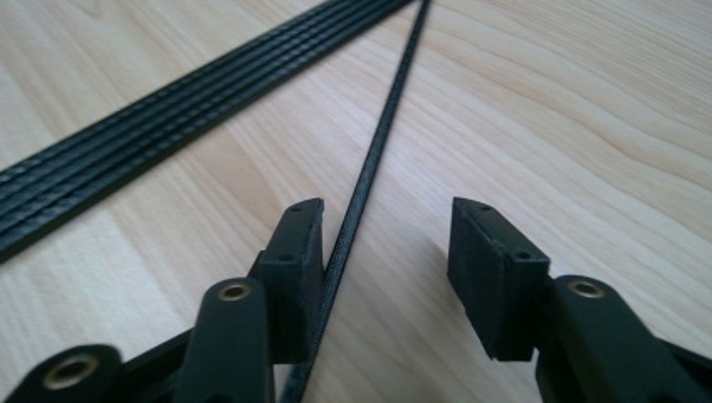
Which sits further from the lens, the spot at pixel x=654, y=375 or the spot at pixel x=371, y=138? -> the spot at pixel x=371, y=138
Is the spot at pixel x=267, y=128 located more distant from the camera compared to the spot at pixel x=459, y=306? Write 1 for yes and 0 for no. -> 1
How far off is the rod seen at x=370, y=168 from whoever took this picture? Roughly is fine. -> 13 cm
Is the spot at pixel x=447, y=15 more remote from the camera than the spot at pixel x=635, y=158? Write 1 for yes and 0 for no. -> 1
How far into the scene is the spot at pixel x=518, y=88, counting from the camera? Roughly is fine. -> 14 cm
how far the spot at pixel x=447, y=15 from the spot at pixel x=371, y=138
Roughly is fine. -> 8 cm
